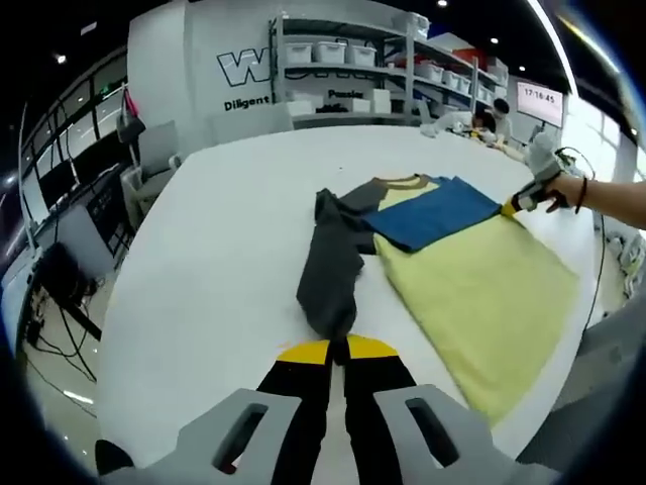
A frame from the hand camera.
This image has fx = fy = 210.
Would you say the grey chair at [151, 162] is behind the blue sleeve at [434, 210], depth-wise, from the camera's view?
Yes

Taking depth into account, what's the distance between the white table at [212, 263] and the person at [485, 119] (meters)? Roughly is fine.
2.34 meters

I'd like the distance from the camera to the white table at [212, 263]. Report lengths in meters. Roughly is fine.
0.26 meters

Distance between the blue sleeve at [434, 210] and the grey chair at [151, 162] please
Report lengths in meters. Roughly is fine.
2.26 meters

Estimate the distance from the camera to the person at [485, 119]. Report lengths in meters. Roughly is fine.
1.38 meters

Please tell me the depth of the point at [313, 237] as seen from the camera. Report lengths in meters. Roughly is fine.
0.26 meters

Say the depth of the point at [352, 354]. Report lengths in meters. Roughly is fine.
0.08 meters

